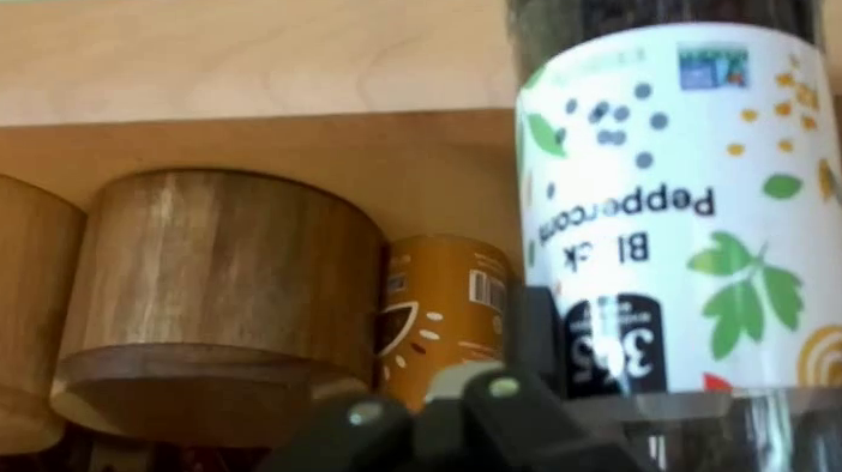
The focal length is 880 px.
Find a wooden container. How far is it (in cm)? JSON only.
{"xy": [223, 296], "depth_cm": 24.8}
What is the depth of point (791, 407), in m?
0.14
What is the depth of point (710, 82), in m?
0.15
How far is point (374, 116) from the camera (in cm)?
22.9
